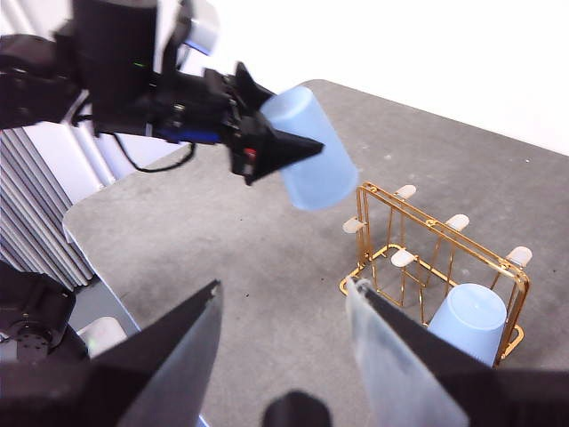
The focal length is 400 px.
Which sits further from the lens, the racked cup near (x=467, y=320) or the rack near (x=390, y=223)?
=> rack
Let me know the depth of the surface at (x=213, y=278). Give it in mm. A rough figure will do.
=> 661
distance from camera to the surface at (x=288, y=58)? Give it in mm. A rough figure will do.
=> 1168
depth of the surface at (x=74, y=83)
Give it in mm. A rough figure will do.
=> 315
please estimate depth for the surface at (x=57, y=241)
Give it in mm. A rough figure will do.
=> 1345
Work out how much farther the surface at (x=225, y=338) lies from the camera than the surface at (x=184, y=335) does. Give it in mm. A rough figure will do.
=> 487
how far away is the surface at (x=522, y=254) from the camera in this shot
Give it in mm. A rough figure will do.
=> 432
